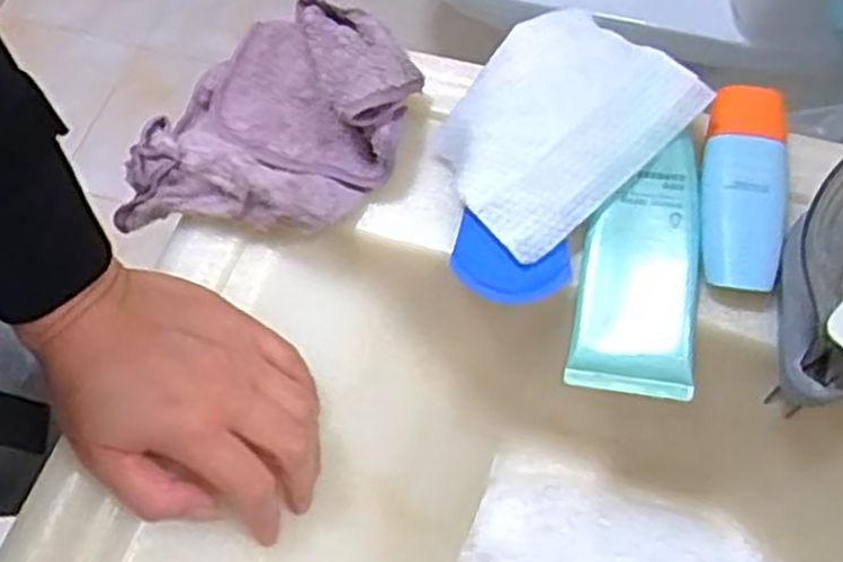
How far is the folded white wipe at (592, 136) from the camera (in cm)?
44.9
